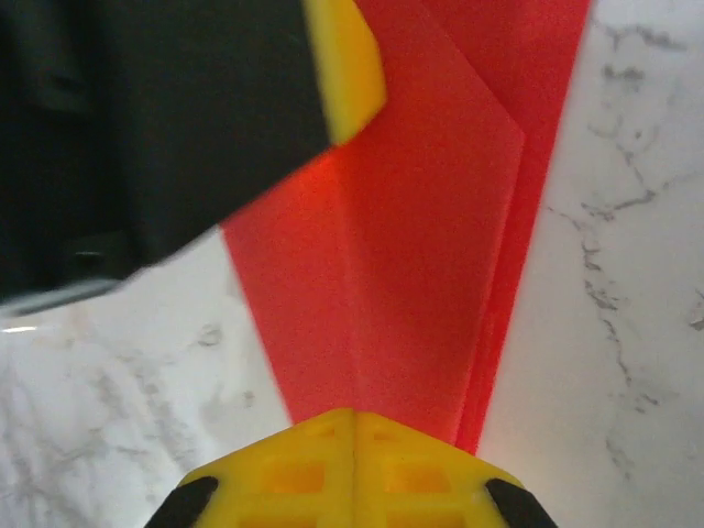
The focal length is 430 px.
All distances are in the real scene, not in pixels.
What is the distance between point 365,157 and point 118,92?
6.2 centimetres

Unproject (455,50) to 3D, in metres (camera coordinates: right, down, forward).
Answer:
(0.023, -0.048, 0.095)

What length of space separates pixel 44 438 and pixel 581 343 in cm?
27.2

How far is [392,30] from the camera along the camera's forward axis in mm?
103

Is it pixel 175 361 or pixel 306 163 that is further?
pixel 175 361

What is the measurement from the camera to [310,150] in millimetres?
74

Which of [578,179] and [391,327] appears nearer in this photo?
[578,179]

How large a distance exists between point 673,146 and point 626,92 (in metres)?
0.013

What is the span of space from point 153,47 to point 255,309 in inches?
3.41

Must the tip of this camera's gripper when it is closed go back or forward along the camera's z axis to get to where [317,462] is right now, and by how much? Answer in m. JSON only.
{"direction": "back", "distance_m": 0.023}

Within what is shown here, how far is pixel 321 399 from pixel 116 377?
4.62 inches

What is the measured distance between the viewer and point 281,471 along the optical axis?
71 mm

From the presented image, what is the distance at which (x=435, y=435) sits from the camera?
3.91 inches

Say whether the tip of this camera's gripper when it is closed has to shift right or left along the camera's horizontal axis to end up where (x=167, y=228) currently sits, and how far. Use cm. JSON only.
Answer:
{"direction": "left", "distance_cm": 2.8}

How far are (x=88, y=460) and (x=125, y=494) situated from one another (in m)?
0.036

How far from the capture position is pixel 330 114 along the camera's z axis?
7.5 centimetres

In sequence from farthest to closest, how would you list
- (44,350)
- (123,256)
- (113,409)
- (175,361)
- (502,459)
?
(44,350), (113,409), (175,361), (502,459), (123,256)

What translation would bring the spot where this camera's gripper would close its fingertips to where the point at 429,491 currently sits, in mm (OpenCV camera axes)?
(12, 0, -24)

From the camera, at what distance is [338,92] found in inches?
2.98

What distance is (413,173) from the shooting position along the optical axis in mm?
102

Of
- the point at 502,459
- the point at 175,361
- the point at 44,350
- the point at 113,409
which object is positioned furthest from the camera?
the point at 44,350

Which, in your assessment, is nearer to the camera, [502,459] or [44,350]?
[502,459]

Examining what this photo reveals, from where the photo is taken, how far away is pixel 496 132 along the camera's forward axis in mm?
91

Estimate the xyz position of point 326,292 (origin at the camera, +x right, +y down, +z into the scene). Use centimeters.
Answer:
(-0.7, 0.7, 11.9)

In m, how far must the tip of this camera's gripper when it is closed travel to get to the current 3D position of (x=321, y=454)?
0.023

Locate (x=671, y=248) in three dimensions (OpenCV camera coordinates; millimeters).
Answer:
(55, -3, 73)

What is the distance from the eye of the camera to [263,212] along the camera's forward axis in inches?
5.23
